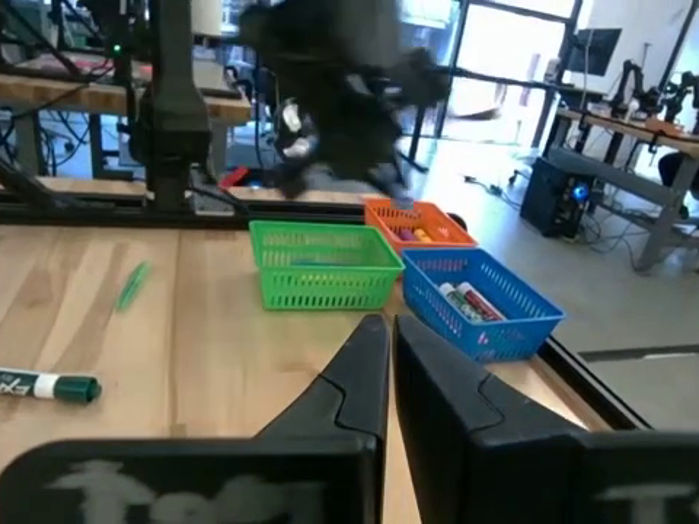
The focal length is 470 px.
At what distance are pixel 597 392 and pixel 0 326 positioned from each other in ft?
1.687

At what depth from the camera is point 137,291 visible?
47.5 cm

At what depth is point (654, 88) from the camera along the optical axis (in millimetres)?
3328

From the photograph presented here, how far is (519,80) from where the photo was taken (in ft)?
15.244

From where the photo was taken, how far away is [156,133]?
0.562 metres

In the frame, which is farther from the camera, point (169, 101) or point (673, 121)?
point (673, 121)

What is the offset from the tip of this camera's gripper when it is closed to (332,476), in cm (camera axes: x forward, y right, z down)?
(-7.4, -1.3, -0.1)

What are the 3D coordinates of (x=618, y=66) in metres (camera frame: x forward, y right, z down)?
(3.574, 2.058, -1.500)

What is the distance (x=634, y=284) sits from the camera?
9.089ft

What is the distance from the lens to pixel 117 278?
49.2 cm

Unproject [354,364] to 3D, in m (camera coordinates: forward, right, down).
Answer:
(0.078, 0.001, 0.017)

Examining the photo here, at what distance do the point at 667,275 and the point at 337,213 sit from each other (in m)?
3.032

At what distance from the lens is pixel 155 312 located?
0.449m

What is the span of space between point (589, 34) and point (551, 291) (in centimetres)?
234.7

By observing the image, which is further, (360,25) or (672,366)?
(672,366)

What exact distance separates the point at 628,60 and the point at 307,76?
3629 millimetres

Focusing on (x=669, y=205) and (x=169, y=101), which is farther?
(x=669, y=205)

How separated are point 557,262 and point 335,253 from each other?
2669 millimetres

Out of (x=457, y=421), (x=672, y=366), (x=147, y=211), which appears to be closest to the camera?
(x=457, y=421)

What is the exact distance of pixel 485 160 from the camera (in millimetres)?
4851

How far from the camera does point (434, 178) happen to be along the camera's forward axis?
14.082 feet

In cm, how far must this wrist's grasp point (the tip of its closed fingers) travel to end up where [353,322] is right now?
37.7

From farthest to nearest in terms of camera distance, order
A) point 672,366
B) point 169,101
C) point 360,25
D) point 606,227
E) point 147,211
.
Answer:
point 606,227
point 672,366
point 147,211
point 169,101
point 360,25

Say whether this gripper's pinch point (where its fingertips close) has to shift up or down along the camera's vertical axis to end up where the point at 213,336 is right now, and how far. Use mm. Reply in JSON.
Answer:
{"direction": "down", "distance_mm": 50}

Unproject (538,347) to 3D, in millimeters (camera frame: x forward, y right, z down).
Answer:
(455, 181, 82)

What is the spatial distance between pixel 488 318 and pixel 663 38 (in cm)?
404.0

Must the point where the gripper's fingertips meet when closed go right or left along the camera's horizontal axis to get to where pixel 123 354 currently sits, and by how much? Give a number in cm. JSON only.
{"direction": "left", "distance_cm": 19.7}
